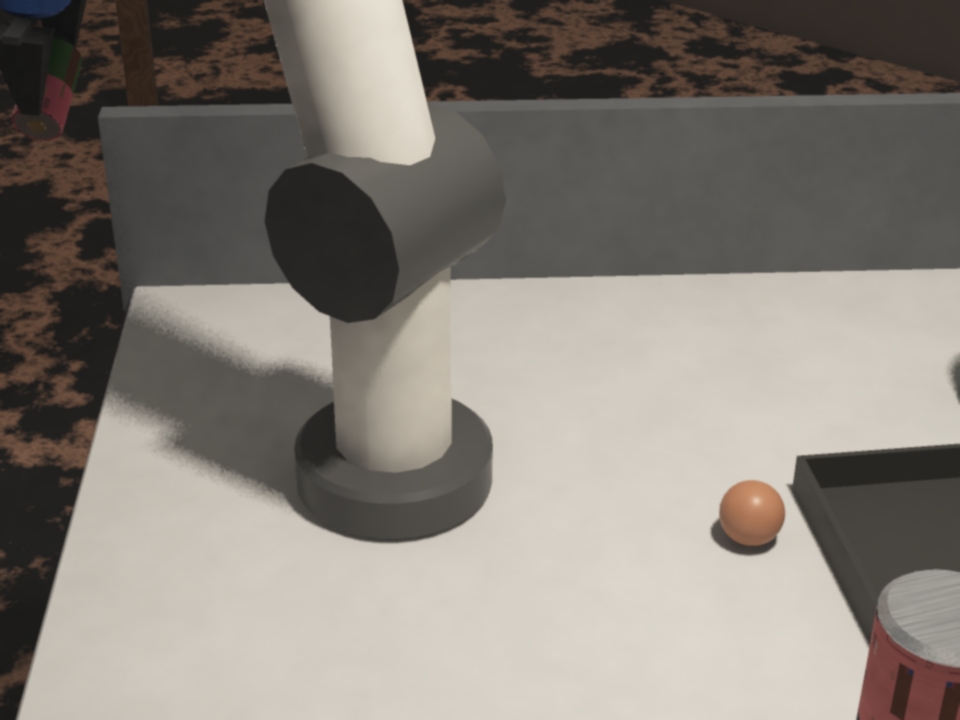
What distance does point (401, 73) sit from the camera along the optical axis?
84.3cm

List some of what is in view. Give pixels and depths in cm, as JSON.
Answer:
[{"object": "battery", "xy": [53, 94], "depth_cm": 100.8}]

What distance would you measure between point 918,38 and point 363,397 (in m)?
3.000

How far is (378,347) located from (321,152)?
0.398 feet

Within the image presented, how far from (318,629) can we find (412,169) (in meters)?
0.265

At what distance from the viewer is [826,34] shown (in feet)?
12.365

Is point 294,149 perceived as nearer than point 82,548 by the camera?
No

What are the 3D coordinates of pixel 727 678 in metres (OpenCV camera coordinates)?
(0.136, 0.174, 0.848)

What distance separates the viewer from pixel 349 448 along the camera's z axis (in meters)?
0.952

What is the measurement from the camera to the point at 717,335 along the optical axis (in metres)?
1.157

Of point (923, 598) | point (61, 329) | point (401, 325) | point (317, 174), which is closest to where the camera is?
point (923, 598)

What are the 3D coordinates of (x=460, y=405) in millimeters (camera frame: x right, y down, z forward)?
(-13, 30, 1012)

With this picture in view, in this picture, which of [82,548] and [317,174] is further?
[82,548]

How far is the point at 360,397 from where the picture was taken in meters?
0.926

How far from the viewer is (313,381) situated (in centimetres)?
110.1

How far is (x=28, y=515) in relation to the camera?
2.186 metres

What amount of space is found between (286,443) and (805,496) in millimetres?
341

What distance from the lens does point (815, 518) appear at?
0.951 meters
